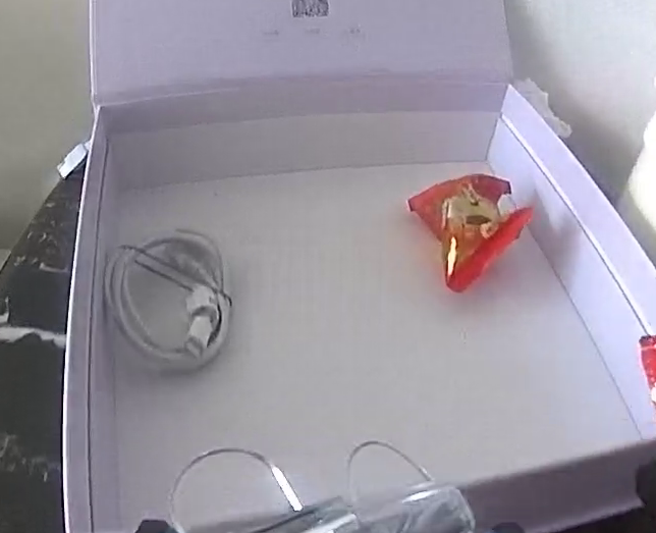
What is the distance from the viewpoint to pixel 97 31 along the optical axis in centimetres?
29.0

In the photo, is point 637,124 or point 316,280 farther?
point 637,124

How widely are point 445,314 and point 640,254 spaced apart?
9.2 centimetres

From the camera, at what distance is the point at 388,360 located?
260 mm

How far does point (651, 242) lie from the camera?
26.1cm

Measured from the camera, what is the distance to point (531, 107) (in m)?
0.316

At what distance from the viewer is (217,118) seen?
12.39 inches

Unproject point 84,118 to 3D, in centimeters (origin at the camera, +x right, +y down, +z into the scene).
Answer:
(-27.6, -17.6, 66.7)

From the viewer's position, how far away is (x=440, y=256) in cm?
30.7

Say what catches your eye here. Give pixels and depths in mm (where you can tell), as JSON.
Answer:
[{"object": "open lilac box", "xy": [337, 343], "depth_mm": 264}, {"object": "red snack packet", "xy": [472, 222], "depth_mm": 284}, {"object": "coiled white cable", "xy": [171, 309]}]

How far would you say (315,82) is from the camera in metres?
0.312

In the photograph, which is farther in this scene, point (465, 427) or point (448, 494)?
point (465, 427)

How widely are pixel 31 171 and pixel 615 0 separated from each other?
67.8 centimetres

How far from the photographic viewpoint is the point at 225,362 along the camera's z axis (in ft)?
0.831

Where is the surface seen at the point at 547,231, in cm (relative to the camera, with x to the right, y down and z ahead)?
(11.3, -2.0, 31.0)

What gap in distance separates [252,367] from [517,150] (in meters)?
0.189

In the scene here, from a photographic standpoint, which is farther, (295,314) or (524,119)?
(524,119)

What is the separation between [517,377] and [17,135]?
66.4 centimetres
